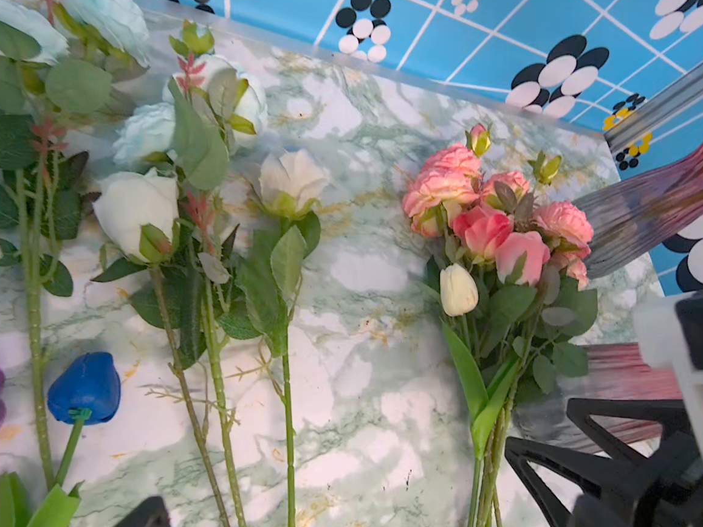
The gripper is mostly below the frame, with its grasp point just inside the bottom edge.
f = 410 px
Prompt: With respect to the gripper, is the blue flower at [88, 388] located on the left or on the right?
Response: Left, as far as I can tell.

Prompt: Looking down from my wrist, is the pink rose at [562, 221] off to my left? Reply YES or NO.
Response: NO

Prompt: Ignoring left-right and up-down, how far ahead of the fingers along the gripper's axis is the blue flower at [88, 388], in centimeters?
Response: 13.2 centimeters along the approach axis.

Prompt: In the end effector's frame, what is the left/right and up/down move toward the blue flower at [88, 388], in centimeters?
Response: Go 16.5 centimeters to the left and 7.4 centimeters down.

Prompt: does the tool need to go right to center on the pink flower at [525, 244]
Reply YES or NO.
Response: YES

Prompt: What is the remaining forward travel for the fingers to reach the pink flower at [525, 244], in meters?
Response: Still 0.311 meters.

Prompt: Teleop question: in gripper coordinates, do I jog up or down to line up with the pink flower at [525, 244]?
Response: Shift down.

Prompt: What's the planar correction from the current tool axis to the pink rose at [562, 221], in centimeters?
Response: Aligning the claw with the pink rose at [562, 221] in gripper coordinates takes 21.3 centimeters to the right and 4.9 centimeters down.

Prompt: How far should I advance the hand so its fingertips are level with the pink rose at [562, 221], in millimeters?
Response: 353 millimeters.

